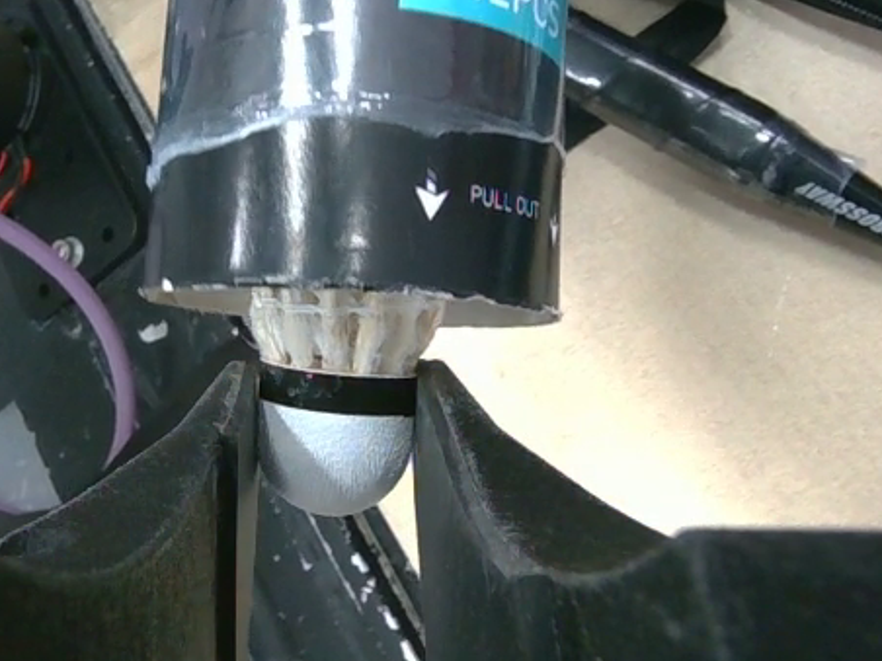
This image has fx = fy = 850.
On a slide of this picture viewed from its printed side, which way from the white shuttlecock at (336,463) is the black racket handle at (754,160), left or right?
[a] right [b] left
[a]
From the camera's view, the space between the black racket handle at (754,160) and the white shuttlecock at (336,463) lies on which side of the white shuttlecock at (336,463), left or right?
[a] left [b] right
[b]
